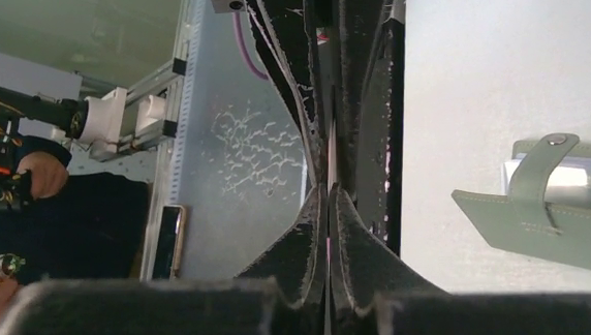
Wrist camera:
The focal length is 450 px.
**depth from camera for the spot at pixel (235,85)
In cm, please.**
69.0 cm

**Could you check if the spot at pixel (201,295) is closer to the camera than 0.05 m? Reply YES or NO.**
YES

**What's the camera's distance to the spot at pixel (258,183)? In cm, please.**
58.8 cm

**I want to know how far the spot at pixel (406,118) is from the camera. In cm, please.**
41.8 cm

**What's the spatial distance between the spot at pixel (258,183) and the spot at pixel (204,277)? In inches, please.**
6.8 in

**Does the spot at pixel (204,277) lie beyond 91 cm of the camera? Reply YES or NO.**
NO

